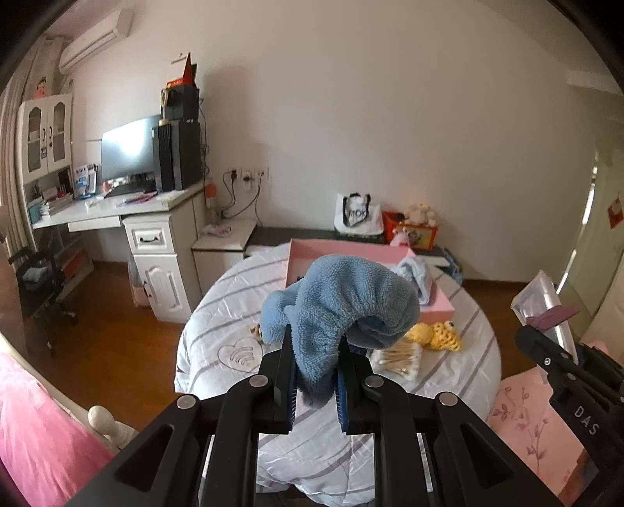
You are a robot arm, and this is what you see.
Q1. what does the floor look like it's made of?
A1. it looks like brown wood or wood-look laminate.

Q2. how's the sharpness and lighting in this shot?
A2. it's indoors with soft, fairly even light, and the picture looks a bit soft and grainy with dark corners.

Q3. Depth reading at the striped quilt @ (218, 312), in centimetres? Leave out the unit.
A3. 48

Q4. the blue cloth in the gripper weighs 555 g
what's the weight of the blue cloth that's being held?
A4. 555 g

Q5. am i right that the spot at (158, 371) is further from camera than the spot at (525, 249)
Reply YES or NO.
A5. NO

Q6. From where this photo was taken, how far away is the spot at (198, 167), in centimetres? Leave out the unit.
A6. 168

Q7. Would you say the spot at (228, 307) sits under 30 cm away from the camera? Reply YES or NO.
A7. NO

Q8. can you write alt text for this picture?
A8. a black gripper holds up a fuzzy blue cloth in a bedroom with a computer desk and a pink box in the background.

